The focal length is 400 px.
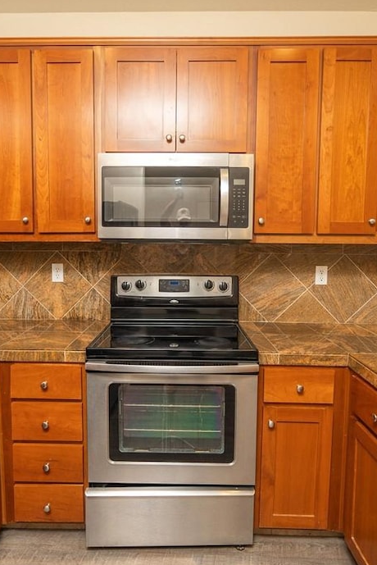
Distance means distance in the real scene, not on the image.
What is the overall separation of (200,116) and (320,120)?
60 cm

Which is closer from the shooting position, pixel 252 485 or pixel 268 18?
pixel 252 485

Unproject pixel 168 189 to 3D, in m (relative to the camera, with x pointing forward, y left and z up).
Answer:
(1.93, 0.10, 0.46)

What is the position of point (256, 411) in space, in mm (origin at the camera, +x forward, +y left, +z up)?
(1829, -307, -580)

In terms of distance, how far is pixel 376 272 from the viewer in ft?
7.76

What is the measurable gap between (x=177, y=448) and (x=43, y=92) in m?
1.85

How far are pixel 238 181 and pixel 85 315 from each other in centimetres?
119

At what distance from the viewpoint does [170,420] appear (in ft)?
6.04

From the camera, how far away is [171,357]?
1.79 m

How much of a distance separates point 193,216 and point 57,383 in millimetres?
1019

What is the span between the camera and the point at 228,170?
1.94 metres

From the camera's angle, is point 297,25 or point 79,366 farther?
point 297,25

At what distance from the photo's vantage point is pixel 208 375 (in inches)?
70.6

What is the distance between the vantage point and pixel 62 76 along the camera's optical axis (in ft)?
6.28

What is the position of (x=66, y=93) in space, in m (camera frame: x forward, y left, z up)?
(1.93, 0.61, 0.95)

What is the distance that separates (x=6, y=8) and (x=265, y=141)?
65.1 inches

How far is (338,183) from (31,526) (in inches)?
89.0

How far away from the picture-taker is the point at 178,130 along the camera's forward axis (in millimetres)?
1950

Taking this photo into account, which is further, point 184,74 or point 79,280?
point 79,280

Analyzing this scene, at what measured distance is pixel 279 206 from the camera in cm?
201

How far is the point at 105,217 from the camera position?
1.94 meters
